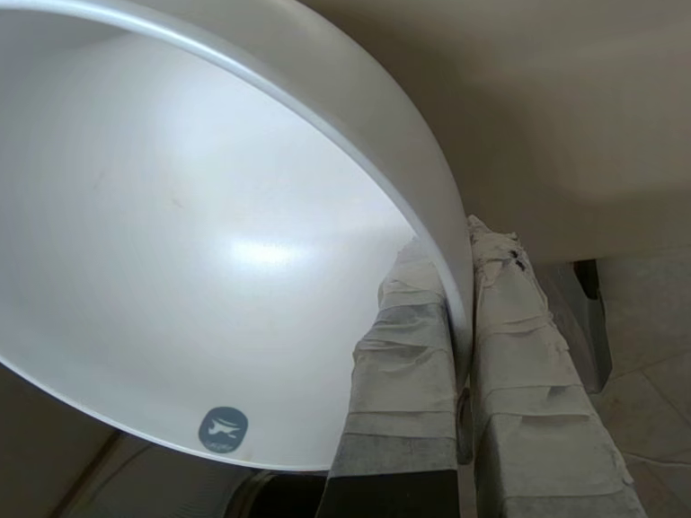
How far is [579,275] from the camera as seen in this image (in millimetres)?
1024

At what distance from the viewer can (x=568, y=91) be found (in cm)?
13.1

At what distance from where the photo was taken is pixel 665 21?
4.52 inches

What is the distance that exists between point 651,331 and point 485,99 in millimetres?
1322

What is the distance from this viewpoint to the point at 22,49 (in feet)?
0.373

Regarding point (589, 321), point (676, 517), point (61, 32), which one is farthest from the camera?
point (676, 517)

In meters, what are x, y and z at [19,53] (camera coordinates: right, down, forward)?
(-0.059, -0.037, 0.114)

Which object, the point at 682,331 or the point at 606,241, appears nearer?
the point at 606,241

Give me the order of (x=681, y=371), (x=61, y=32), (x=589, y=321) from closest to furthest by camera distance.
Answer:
(x=61, y=32) < (x=589, y=321) < (x=681, y=371)

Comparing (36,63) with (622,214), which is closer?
(36,63)

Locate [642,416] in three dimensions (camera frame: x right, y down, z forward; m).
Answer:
(0.762, 0.403, 1.395)

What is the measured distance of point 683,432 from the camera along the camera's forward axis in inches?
54.06

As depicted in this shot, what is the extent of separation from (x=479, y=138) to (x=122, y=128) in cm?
8.5

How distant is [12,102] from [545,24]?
11.0 cm

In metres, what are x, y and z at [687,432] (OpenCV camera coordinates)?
(0.870, 0.441, 1.369)

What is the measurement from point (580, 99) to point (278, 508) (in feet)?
2.197

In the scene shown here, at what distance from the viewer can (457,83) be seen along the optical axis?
141 millimetres

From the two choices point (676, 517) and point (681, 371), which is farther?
point (676, 517)

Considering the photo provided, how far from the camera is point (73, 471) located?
1217mm

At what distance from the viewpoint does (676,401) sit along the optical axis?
1336 millimetres

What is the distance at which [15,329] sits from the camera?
0.147 metres

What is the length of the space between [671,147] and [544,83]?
0.033 metres

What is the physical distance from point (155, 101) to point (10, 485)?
1.245 m
